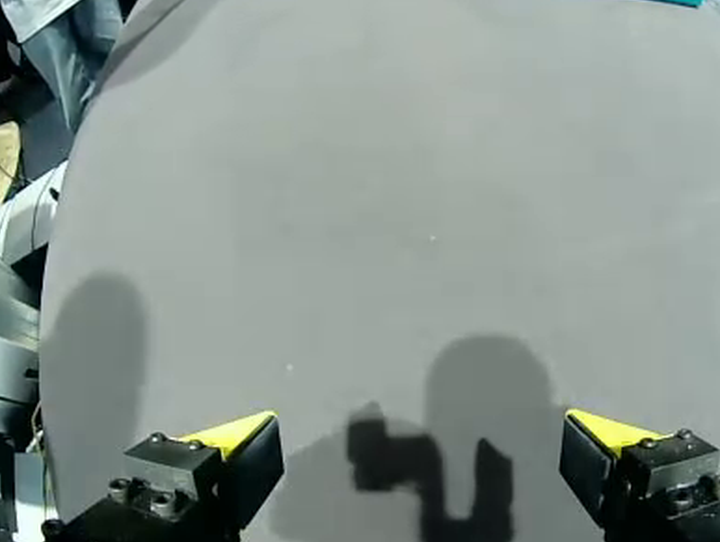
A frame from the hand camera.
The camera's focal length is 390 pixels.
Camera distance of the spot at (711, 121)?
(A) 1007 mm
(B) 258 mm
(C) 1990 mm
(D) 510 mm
(B) 258 mm
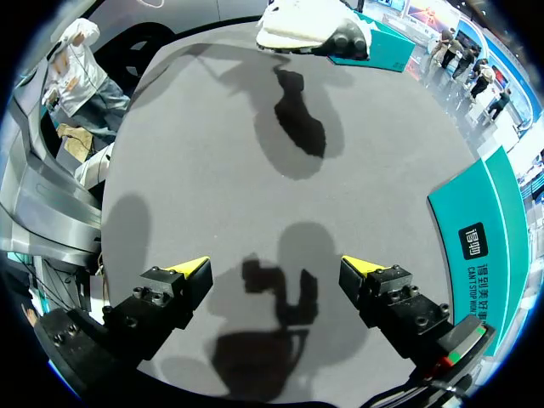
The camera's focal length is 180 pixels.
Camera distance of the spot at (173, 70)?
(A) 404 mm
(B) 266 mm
(A) 404 mm
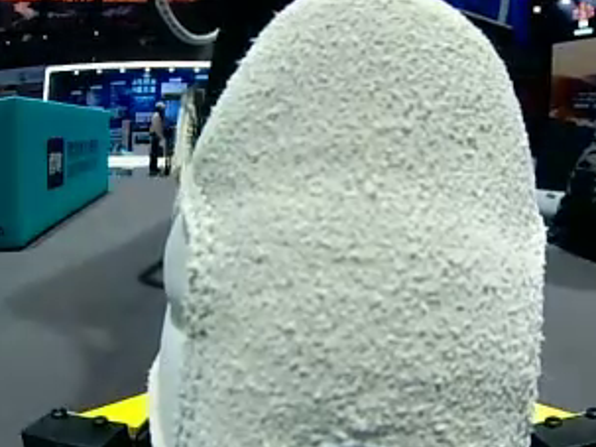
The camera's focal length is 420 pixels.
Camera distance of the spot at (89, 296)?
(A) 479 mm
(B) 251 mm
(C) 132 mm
(B) 251 mm
